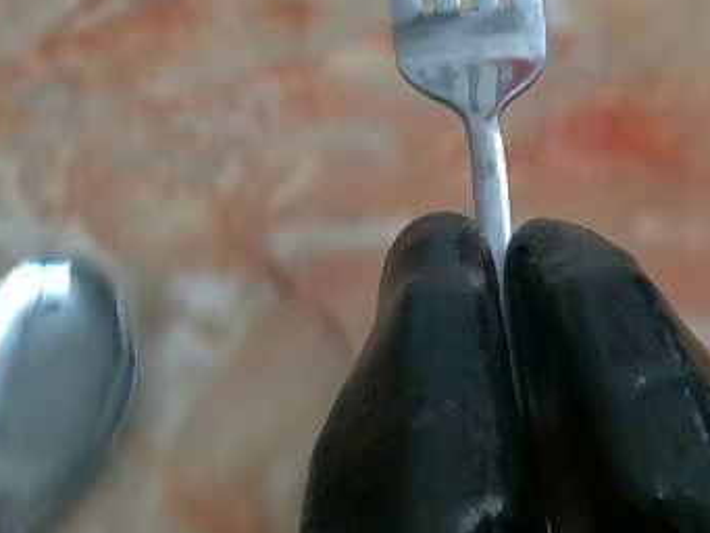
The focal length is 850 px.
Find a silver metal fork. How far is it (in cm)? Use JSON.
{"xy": [475, 55], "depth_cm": 12.4}
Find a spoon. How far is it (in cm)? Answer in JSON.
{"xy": [44, 365], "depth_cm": 16.6}
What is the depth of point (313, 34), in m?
0.271
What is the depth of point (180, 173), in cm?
23.0
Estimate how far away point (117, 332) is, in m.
0.185
